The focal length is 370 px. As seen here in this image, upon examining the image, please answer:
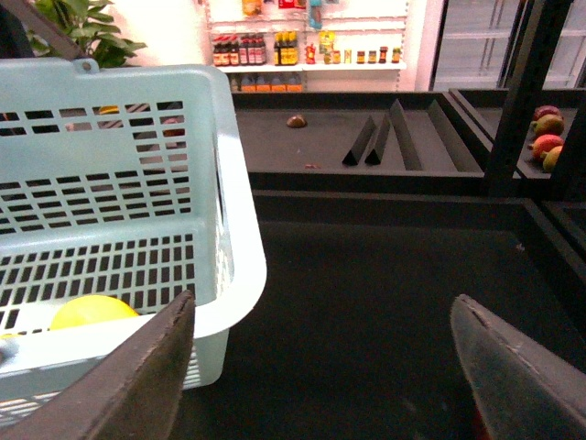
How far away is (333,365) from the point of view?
20.93 inches

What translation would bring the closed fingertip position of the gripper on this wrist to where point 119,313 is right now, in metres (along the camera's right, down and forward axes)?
(-0.161, 0.056, 0.218)

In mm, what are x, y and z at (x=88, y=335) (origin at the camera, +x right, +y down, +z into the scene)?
(-94, 51, 165)

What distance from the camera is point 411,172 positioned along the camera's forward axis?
2.867 ft

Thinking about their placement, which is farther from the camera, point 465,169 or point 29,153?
point 465,169

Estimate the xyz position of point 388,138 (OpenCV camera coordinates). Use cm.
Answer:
(32.3, -29.0, 123.5)

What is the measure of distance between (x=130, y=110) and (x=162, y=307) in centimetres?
23.0

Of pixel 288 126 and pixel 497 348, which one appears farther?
pixel 288 126

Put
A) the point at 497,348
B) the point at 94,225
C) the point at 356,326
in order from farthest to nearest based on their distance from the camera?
1. the point at 356,326
2. the point at 94,225
3. the point at 497,348

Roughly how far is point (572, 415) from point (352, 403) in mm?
470

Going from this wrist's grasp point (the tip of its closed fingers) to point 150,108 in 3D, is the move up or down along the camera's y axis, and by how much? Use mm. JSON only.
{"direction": "up", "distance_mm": 138}

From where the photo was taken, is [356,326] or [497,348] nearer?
[497,348]

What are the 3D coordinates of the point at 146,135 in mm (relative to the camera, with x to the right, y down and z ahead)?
(-156, -95, 388)

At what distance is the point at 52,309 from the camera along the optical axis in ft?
1.231

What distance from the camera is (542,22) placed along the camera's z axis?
1.990ft

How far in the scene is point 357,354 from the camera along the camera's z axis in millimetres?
546

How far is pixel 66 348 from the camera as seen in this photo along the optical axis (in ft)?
0.527

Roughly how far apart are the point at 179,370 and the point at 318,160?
104.3 cm

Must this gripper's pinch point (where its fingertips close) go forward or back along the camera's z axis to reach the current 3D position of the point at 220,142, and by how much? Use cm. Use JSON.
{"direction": "forward", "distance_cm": 17.9}

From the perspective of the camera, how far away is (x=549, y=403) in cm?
6.7

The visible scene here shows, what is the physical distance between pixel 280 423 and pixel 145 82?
42.5 cm

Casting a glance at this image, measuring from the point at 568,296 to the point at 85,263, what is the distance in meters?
0.723

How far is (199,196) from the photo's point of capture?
1.439 ft

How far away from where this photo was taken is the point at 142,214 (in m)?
0.449

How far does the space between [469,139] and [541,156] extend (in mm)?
190

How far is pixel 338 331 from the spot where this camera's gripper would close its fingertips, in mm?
507

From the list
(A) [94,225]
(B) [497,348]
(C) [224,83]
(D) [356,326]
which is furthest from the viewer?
(D) [356,326]
